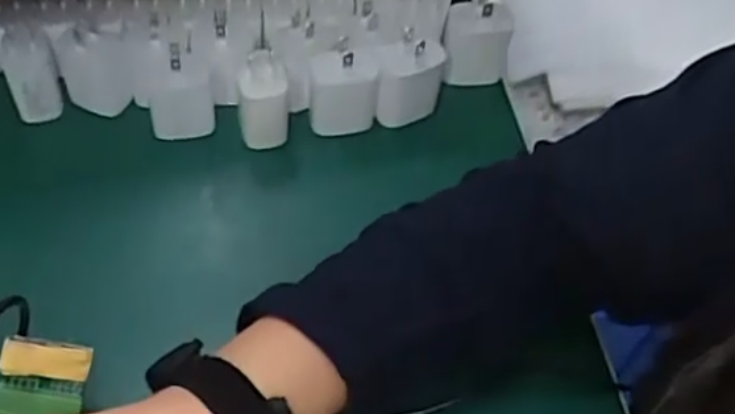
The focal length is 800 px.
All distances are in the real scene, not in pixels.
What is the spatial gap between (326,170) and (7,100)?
220 mm

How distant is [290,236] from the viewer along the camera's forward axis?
1.729ft

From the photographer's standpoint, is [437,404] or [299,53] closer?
[437,404]

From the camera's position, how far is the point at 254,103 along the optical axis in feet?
1.542

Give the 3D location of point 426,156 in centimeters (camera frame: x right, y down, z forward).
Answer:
(3.7, -3.3, 53.3)

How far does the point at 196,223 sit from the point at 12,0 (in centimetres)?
18.7

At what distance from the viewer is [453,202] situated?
414 mm

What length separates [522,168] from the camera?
422 millimetres

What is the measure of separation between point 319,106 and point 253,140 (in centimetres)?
4.8

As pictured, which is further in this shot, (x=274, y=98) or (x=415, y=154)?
(x=415, y=154)

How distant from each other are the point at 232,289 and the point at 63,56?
18.9cm

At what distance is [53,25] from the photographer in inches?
19.16

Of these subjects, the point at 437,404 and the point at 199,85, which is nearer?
the point at 437,404

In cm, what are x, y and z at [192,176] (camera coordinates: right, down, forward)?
(-11.1, -2.0, 50.0)

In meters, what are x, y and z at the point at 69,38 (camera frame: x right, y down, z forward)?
(-0.183, -0.103, 0.472)

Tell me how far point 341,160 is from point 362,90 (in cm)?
5.2

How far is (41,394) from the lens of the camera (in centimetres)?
36.0

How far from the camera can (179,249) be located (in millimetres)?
519

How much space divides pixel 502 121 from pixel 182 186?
21.6cm

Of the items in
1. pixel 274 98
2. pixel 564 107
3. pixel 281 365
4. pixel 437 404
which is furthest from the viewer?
pixel 564 107

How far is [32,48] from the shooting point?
46.4 cm

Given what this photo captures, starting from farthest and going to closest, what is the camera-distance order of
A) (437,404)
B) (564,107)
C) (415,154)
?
(564,107)
(415,154)
(437,404)

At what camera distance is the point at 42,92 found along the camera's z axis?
0.479 meters
